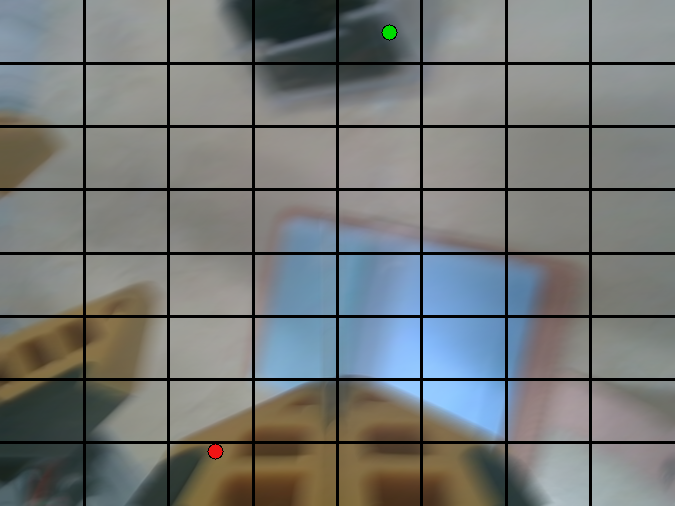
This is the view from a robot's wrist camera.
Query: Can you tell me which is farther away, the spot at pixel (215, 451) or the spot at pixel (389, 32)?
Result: The spot at pixel (389, 32).
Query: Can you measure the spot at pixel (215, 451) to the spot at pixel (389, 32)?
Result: I get 18.0 centimetres.
